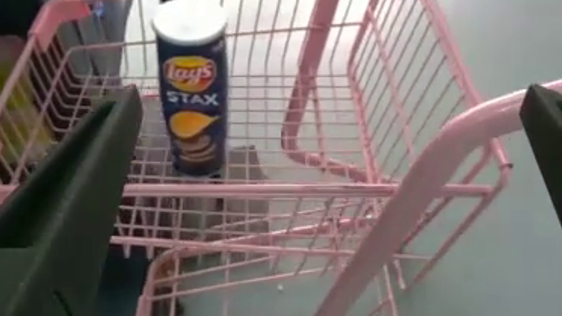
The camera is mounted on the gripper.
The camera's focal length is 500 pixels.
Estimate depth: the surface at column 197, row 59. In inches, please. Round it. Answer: 18 inches.
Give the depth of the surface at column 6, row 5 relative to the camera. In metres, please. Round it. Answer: 0.60 metres.
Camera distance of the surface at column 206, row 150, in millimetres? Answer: 543 millimetres.
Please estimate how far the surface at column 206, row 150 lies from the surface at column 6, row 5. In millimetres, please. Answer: 317 millimetres.
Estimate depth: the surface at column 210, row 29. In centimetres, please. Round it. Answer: 44 centimetres.
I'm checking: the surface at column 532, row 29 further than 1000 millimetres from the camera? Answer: Yep.
